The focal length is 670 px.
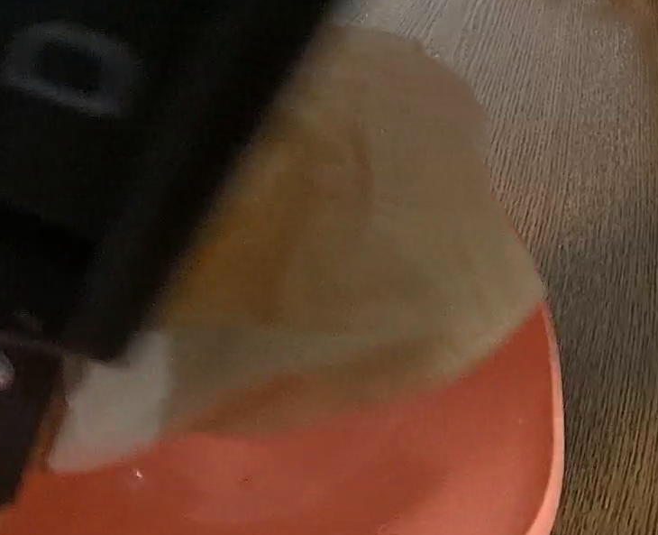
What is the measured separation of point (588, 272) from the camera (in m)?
0.212

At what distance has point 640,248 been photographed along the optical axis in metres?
0.211

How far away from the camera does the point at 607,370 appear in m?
0.180

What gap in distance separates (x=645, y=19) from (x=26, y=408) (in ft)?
1.247

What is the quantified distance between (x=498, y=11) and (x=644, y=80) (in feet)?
0.486

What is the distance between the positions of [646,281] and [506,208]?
0.069 meters

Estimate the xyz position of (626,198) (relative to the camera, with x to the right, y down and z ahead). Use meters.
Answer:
(0.111, -0.028, 0.233)

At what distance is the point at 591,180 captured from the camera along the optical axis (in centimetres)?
24.8

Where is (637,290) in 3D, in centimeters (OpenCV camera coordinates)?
(9.9, 0.5, 19.8)

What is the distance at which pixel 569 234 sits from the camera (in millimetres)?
229

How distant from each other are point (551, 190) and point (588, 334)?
0.255ft

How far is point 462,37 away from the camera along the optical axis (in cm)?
39.5

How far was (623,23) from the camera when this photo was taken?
1.119ft

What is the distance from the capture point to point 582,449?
0.163 meters

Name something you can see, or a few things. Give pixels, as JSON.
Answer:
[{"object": "pink bowl", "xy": [277, 530]}]
